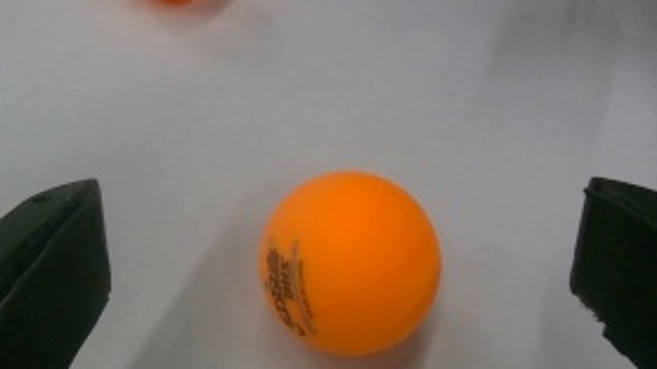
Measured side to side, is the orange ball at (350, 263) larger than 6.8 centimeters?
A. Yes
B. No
B
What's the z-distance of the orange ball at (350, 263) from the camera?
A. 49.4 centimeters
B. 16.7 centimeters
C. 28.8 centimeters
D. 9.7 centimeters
D
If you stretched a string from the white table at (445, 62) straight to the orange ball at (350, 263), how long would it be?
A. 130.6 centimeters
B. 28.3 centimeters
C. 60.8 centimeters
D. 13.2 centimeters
D
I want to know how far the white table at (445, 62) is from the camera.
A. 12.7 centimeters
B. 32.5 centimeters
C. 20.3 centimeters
C
